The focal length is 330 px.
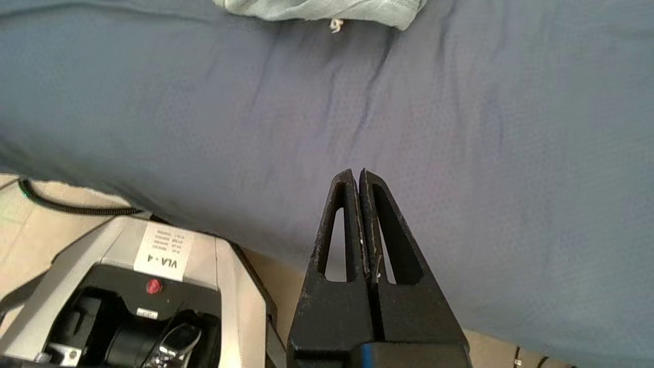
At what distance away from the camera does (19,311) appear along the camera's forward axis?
70.8 centimetres

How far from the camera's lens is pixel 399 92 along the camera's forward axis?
382 millimetres

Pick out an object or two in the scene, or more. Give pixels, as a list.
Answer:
- denim shorts (317, 8)

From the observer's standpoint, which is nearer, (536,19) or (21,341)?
(536,19)

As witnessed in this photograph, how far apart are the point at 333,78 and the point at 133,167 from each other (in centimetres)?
26.4

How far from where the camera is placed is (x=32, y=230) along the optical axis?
3.241 feet

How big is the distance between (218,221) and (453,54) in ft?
1.169

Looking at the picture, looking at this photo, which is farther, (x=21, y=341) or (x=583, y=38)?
(x=21, y=341)

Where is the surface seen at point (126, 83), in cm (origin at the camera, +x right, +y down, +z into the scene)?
(-24.0, -12.3, 39.1)

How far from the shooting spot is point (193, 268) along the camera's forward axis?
0.723 meters

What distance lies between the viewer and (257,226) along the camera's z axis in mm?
409

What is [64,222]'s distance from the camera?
0.985 metres

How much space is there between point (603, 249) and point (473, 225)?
5.74 inches

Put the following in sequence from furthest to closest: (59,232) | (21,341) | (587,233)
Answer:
(59,232), (21,341), (587,233)

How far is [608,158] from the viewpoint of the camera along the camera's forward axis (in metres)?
0.366

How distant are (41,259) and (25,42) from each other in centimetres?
85.6

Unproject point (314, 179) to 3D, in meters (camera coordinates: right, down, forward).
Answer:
(-0.015, -0.007, 0.375)

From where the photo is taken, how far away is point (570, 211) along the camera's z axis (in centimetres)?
36.0
